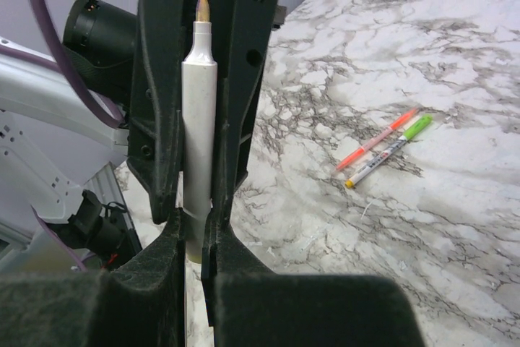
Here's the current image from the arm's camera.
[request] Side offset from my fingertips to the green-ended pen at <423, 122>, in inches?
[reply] 11 to the right
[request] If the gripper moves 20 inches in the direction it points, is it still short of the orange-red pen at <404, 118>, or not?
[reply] no
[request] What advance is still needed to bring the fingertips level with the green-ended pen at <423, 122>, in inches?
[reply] 9
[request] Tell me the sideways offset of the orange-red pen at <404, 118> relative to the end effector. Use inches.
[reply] 11 to the right
